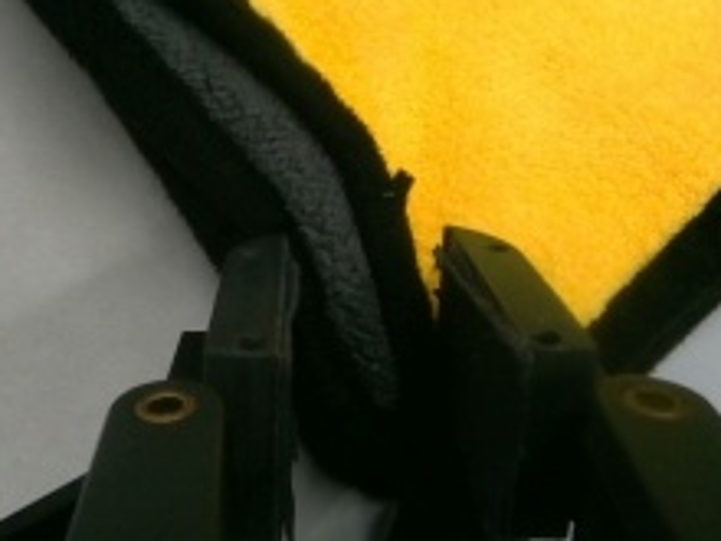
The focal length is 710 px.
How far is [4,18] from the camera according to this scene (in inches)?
4.73

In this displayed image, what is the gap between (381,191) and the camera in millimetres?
106

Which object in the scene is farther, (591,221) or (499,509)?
(591,221)

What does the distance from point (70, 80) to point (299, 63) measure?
0.039 metres

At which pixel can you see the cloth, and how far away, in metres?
(516, 40), 0.133 metres

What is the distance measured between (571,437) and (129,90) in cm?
7.8

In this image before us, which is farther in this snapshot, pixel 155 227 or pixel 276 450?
pixel 155 227

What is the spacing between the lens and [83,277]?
111mm

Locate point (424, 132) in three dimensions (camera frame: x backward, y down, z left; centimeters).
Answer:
(-11.8, -2.3, -1.0)

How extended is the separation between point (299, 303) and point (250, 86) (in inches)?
1.43

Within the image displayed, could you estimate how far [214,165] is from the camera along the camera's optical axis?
102mm

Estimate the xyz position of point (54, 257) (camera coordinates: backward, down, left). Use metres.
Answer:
(-0.111, -0.002, 0.050)

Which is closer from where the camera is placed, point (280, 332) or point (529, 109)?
point (280, 332)

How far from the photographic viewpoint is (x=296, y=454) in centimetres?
9.3

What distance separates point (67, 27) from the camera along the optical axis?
10.9 cm

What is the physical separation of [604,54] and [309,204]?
0.073 meters

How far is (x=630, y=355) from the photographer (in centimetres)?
11.8

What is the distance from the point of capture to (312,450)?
0.312ft
